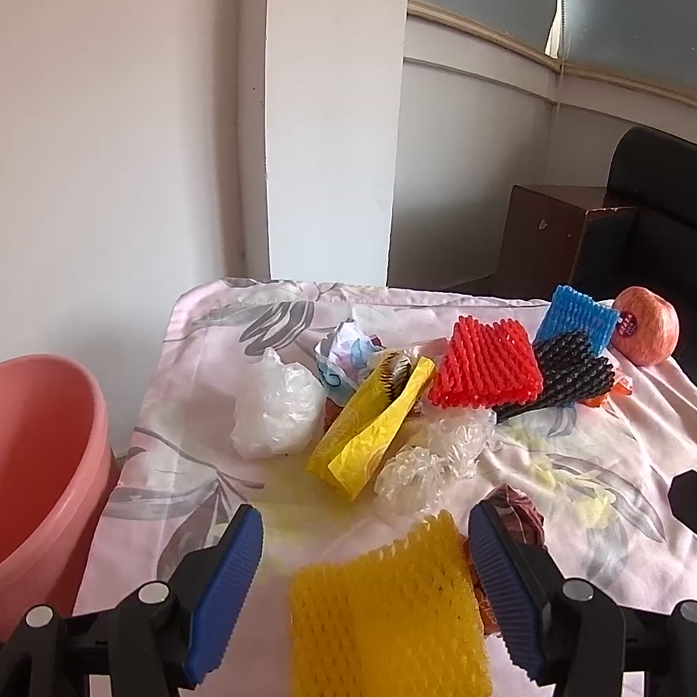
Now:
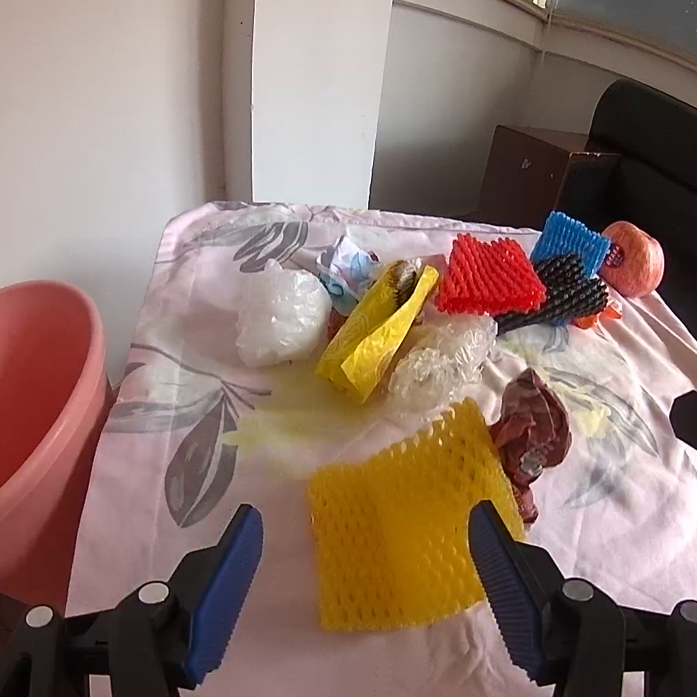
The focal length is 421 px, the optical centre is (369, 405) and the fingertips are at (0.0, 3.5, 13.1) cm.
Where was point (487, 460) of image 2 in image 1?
[456, 579]
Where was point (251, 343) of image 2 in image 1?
[244, 437]
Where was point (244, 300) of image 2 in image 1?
[241, 391]
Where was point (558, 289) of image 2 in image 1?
[561, 372]
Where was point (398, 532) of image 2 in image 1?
[369, 639]
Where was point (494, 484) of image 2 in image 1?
[460, 604]
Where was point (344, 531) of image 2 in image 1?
[320, 633]
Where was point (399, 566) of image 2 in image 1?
[370, 670]
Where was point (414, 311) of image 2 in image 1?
[406, 406]
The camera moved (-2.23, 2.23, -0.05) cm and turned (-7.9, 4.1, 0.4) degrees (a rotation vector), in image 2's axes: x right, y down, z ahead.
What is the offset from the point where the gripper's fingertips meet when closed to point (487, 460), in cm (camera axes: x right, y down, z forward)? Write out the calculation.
Match in image 1: (456, 579)
Lens distortion: large, but it mostly cancels out here
With the camera's turn undone = (456, 579) rotated by (7.9, -4.1, -0.4) degrees = (423, 512)
Shift in x = 423 - 487 = -64 px
Pixels from centre = 423 - 369 = 54 px
Depth = (focal length · move right - pixels from centre · move ahead) / shift = (421 · (-2.23) - 54 · (-0.05)) / (-64) = (-938.83 - (-2.7)) / (-64) = -936.13 / (-64) = 14.6 cm
Right of the camera = (x - centre x) · depth / focal length = (487 - 369) · 14.6 / 421 = 4.1 cm
Down from the camera = (y - centre y) · depth / focal length = (460 - 405) · 14.6 / 421 = 1.9 cm
From the fingertips = (right, down, depth) - fingertips = (4.1, 1.9, 14.6) - (0.0, 3.5, 13.1) = (4.1, -1.6, 1.5) cm
Between the fingers? no
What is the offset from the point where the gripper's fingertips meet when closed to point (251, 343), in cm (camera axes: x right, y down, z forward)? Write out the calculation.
Match in image 1: (244, 437)
Lens distortion: small
With the camera's turn undone = (244, 437) rotated by (7.9, -4.1, -0.4) degrees = (211, 380)
Shift in x = 211 - 251 = -40 px
Pixels from centre = 211 - 369 = -158 px
Depth = (focal length · move right - pixels from centre · move ahead) / shift = (421 · (-2.23) - (-158) · (-0.05)) / (-40) = (-938.83 - 7.9) / (-40) = -946.73 / (-40) = 23.7 cm
Right of the camera ≈ -6.9 cm
Down from the camera ≈ -3.6 cm
From the fingertips = (right, down, depth) - fingertips = (-6.9, -3.6, 23.7) - (0.0, 3.5, 13.1) = (-6.9, -7.1, 10.6) cm
Between the fingers? no
